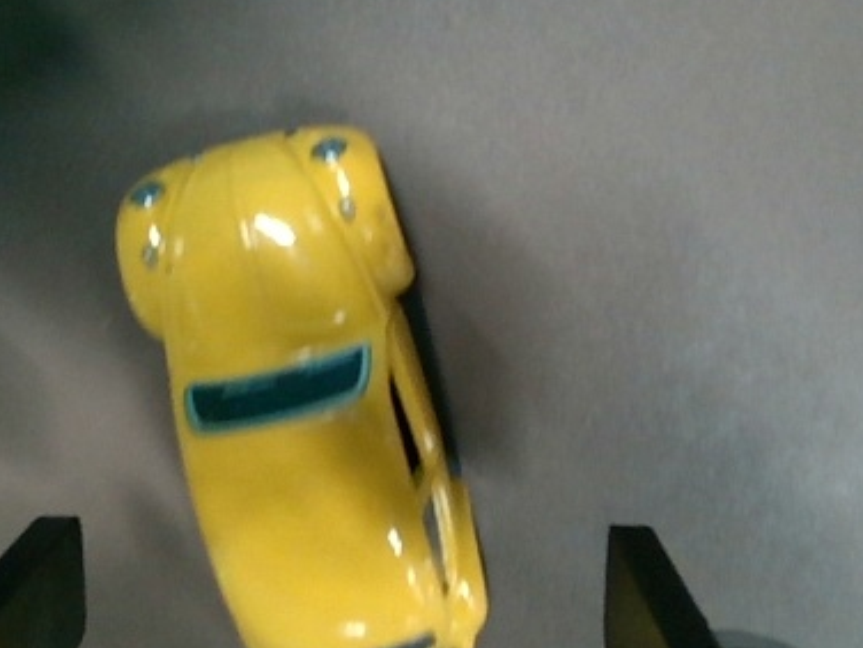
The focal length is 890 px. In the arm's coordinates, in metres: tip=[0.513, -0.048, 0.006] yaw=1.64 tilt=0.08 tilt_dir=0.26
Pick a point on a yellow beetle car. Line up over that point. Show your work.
Yellow beetle car: at (265, 260)
Where the gripper would land: (346, 574)
Gap right in the picture ≈ -0.011 m
Gap up in the picture ≈ 0.061 m
Picture right, in the arm's axes = (cos(yaw), sin(yaw)) = (cos(1.64), sin(1.64)) = (-0.069, 0.998)
Picture up, in the arm's axes = (-sin(yaw), cos(yaw)) = (-0.998, -0.069)
Move = gap right × picture right + gap up × picture up = -0.011 × (-0.069, 0.998) + 0.061 × (-0.998, -0.069) = (-0.060, -0.015) m
Target = tip + move = (0.513, -0.048) + (-0.060, -0.015) = (0.453, -0.063) m
Distance to move = √((-0.060)² + (-0.015)²) = 0.062 m
Lined up before the move (within 0.02 m)? 0.062 ≥ 0.02, so no
